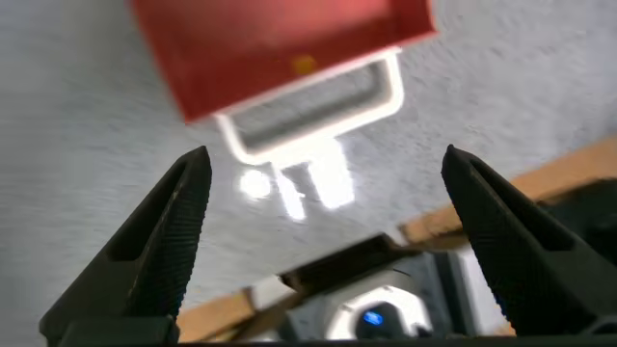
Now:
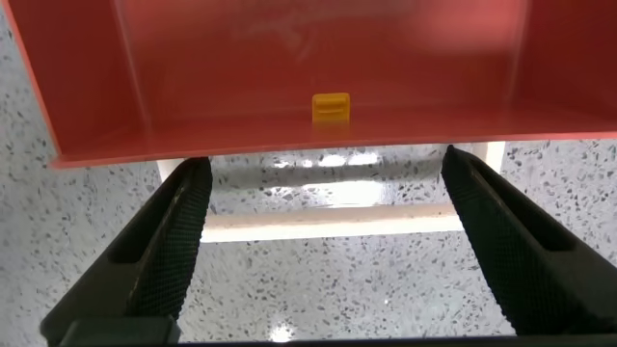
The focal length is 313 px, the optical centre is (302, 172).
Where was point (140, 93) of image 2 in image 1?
[175, 59]
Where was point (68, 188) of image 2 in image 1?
[138, 144]
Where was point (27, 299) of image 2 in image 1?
hidden
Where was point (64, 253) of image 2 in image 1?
[143, 196]
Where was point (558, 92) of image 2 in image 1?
out of view
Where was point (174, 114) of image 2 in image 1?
[199, 66]
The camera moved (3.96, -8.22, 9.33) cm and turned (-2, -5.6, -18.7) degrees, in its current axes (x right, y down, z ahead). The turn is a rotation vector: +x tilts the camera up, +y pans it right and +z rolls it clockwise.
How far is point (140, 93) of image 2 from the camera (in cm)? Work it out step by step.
Match in image 1: (175, 59)
Lens distortion: small
With the camera's turn undone = (175, 59) rotated by (2, 5.6, 18.7) degrees = (251, 20)
Parallax in x = 251 − 140 = 111 px
Pixels from centre = 251 − 302 = -51 px
Depth = (focal length × move right − pixels from centre × move ahead) / parallax = (313 × 3.96 − (-51) × 9.33) / 111 = (1239.48 − (-475.83)) / 111 = 1715.31 / 111 = 15.5 cm
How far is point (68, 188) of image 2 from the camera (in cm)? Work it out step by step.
Match in image 1: (138, 144)
Lens distortion: small
With the camera's turn undone = (138, 144) rotated by (2, 5.6, 18.7) degrees = (192, 90)
Parallax in x = 192 − 68 = 124 px
Pixels from centre = 192 − 302 = -110 px
Depth = (focal length × move right − pixels from centre × move ahead) / parallax = (313 × 3.96 − (-110) × 9.33) / 124 = (1239.48 − (-1026.3)) / 124 = 2265.78 / 124 = 18.3 cm
